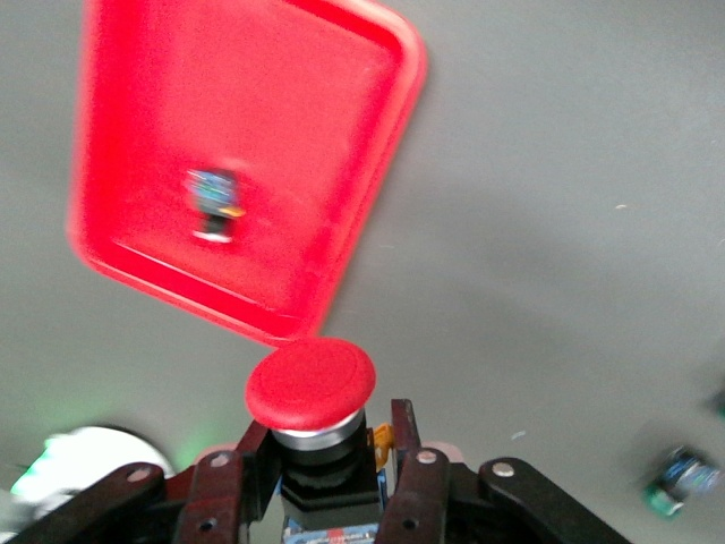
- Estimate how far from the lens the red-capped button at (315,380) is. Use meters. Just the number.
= 0.124
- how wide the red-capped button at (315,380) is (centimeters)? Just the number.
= 3.6
